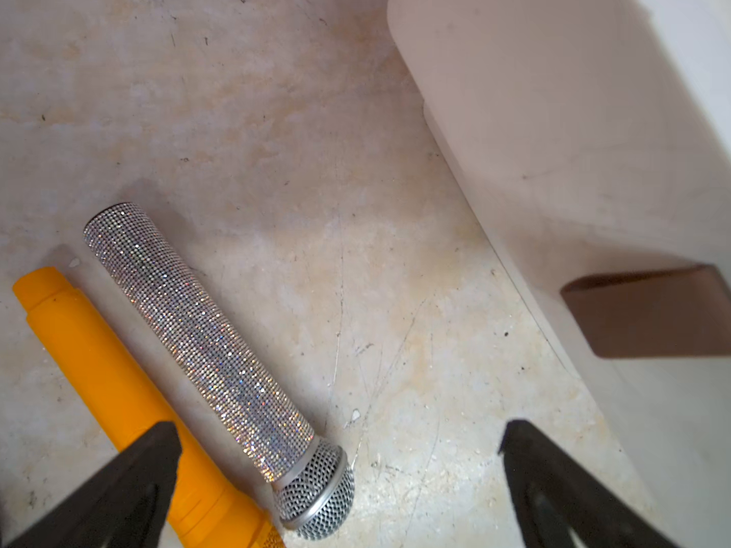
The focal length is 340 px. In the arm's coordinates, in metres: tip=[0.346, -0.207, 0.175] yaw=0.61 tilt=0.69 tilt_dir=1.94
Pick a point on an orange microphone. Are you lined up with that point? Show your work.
Orange microphone: pixel (121, 393)
Going straight down, the gripper lands at: (298, 364)
Gap right in the image ≈ -0.106 m
Gap up in the image ≈ -0.009 m
Image right, in the arm's axes = (cos(yaw), sin(yaw)) = (cos(0.61), sin(0.61)) = (0.820, 0.573)
Image up, in the arm's axes = (-sin(yaw), cos(yaw)) = (-0.573, 0.820)
Move = gap right * image right + gap up * image up = -0.106 * (0.820, 0.573) + (-0.009) * (-0.573, 0.820) = (-0.082, -0.068) m
Goal = tip + move = (0.346, -0.207) + (-0.082, -0.068) = (0.264, -0.275) m
Length of the move = sqrt((-0.082)^2 + (-0.068)^2) = 0.107 m
Lined up (within 0.02 m)? 0.107 >= 0.02, so no
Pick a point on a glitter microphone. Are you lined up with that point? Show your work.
Glitter microphone: pixel (197, 337)
Going straight down, the gripper lands at: (298, 364)
Gap right in the image ≈ -0.065 m
Gap up in the image ≈ 0.021 m
Image right, in the arm's axes = (cos(yaw), sin(yaw)) = (cos(0.61), sin(0.61)) = (0.820, 0.573)
Image up, in the arm's axes = (-sin(yaw), cos(yaw)) = (-0.573, 0.820)
Move = gap right * image right + gap up * image up = -0.065 * (0.820, 0.573) + 0.021 * (-0.573, 0.820) = (-0.065, -0.020) m
Goal = tip + move = (0.346, -0.207) + (-0.065, -0.020) = (0.281, -0.227) m
Length of the move = sqrt((-0.065)^2 + (-0.020)^2) = 0.068 m
Lined up (within 0.02 m)? 0.068 >= 0.02, so no
